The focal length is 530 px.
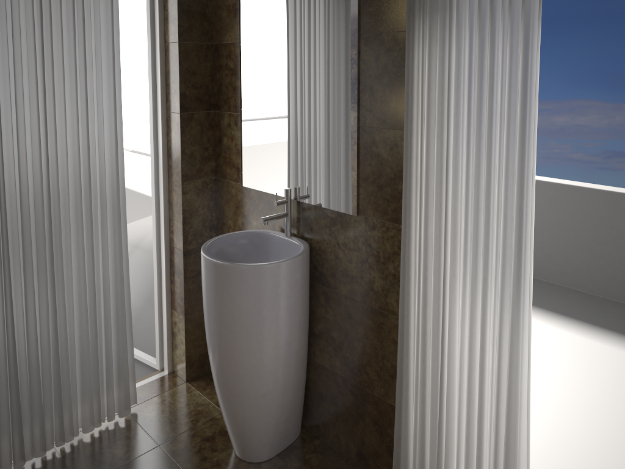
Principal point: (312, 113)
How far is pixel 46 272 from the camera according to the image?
7.27 ft

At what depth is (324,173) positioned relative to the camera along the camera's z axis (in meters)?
2.22

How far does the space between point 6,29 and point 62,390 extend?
1557mm

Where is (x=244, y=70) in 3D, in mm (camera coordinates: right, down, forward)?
(-333, -208, 2577)

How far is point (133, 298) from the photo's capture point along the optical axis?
3019 millimetres

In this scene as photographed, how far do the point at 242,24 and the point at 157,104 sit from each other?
657 millimetres

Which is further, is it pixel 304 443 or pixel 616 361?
pixel 616 361

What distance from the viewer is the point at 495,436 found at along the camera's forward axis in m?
1.68

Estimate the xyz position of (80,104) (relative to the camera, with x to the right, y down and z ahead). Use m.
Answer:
(-1.02, -0.04, 2.31)

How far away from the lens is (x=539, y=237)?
4194 mm

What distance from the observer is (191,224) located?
2757 mm

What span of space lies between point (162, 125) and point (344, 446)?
1716 millimetres

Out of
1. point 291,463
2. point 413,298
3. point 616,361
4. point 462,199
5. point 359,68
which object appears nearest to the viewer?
point 462,199

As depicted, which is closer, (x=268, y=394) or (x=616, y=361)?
(x=268, y=394)

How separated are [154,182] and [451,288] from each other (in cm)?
168

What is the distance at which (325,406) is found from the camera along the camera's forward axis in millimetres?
2316

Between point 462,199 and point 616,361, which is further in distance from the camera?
point 616,361

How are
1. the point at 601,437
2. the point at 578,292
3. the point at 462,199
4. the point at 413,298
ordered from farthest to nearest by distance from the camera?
1. the point at 578,292
2. the point at 601,437
3. the point at 413,298
4. the point at 462,199

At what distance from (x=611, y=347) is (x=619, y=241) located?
0.86m

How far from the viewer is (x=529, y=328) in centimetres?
159

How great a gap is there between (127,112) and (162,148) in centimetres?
35

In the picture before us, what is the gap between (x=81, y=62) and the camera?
2.28 metres

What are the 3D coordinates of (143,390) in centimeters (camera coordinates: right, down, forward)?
(-87, 143, 272)
